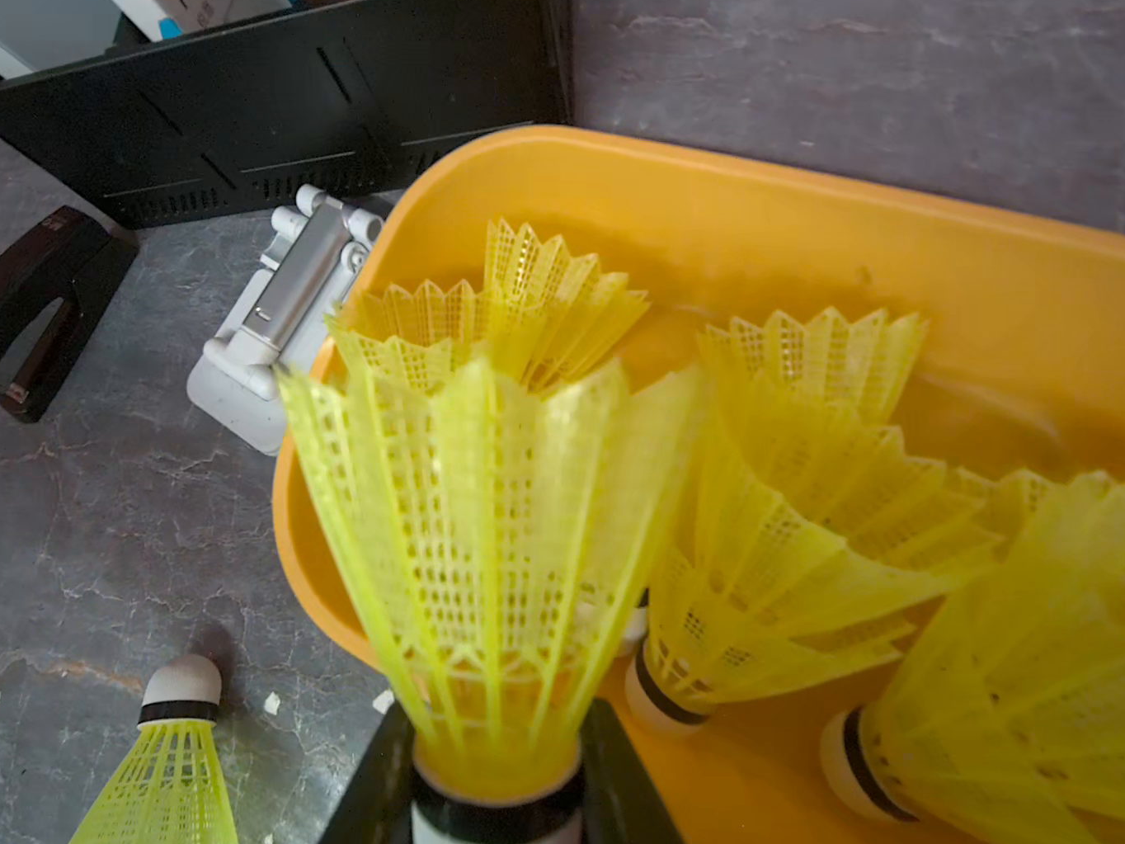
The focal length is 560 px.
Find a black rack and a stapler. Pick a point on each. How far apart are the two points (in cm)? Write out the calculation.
Black rack: pixel (328, 94), depth ≈ 22.5 cm
Stapler: pixel (64, 262), depth ≈ 28.0 cm
Difference in the image plane ≈ 15.8 cm
Depth difference = 28.0 - 22.5 = 5.5 cm
Total distance = sqrt(difference in the image plane^2 + depth difference^2) = sqrt(15.8^2 + 5.5^2) = 16.7 cm
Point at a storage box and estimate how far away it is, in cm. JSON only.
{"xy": [1109, 355], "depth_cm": 15.0}
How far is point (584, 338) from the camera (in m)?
0.19
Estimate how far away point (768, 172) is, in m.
0.16
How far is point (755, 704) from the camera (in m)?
0.18
